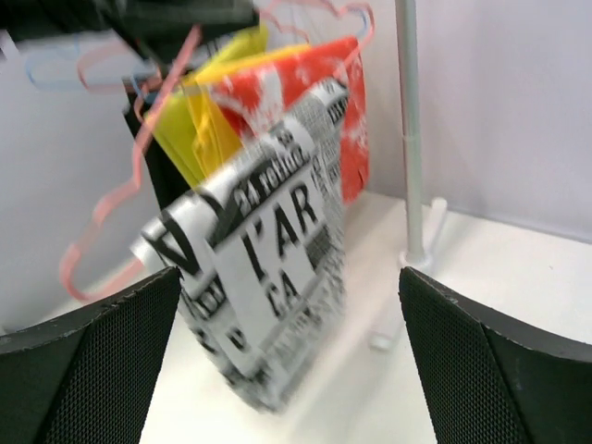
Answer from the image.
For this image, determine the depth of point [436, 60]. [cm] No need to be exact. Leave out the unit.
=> 62
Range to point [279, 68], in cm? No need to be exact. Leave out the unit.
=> 49
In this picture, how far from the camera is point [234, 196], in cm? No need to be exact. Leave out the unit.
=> 26
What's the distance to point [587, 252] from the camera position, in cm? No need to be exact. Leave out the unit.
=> 59
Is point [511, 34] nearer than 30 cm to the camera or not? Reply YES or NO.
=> NO
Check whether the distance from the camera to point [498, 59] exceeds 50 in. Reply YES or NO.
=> NO
